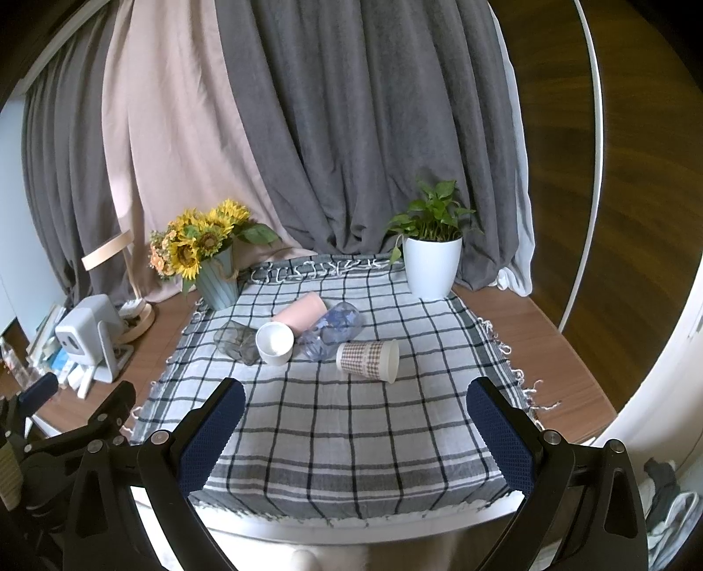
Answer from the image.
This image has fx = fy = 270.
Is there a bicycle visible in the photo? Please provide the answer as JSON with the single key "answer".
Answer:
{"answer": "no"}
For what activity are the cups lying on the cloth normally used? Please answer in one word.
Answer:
Drinking
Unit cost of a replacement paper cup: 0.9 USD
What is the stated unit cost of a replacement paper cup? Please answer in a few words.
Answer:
0.9 USD
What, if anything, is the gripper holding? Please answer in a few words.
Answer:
Nothing
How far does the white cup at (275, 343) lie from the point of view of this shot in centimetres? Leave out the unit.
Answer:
45.6
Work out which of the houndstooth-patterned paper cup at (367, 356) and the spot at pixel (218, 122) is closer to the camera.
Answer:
houndstooth-patterned paper cup at (367, 356)
